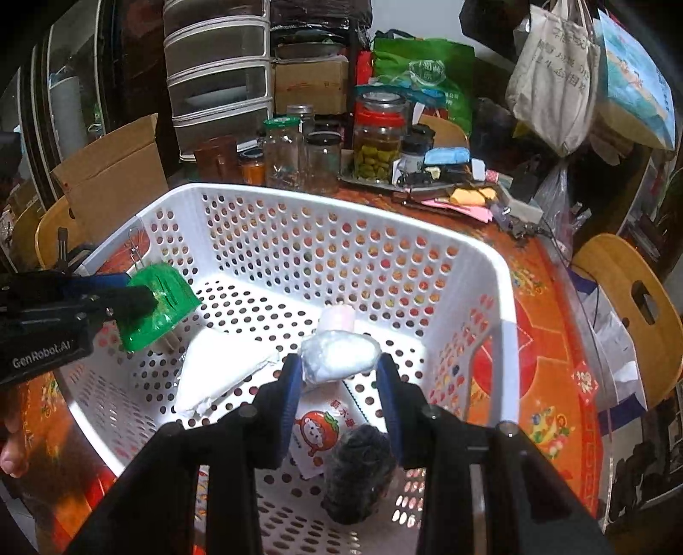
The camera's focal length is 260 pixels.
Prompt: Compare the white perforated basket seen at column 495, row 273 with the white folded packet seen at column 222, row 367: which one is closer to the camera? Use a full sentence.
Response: Comparing the white perforated basket seen at column 495, row 273 with the white folded packet seen at column 222, row 367, the nearer to the camera is the white perforated basket.

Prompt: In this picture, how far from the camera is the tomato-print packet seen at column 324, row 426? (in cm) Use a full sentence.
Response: In camera coordinates, the tomato-print packet seen at column 324, row 426 has a depth of 17.8 centimetres.

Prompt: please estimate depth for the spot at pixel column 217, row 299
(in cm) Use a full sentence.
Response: The depth of the spot at pixel column 217, row 299 is 26.7 centimetres.

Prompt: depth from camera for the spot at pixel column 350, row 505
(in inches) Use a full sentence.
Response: Looking through the camera, the spot at pixel column 350, row 505 is about 4.6 inches away.

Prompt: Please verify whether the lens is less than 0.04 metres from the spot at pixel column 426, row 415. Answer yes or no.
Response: No.

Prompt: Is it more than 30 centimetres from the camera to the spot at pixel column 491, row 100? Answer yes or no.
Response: Yes.

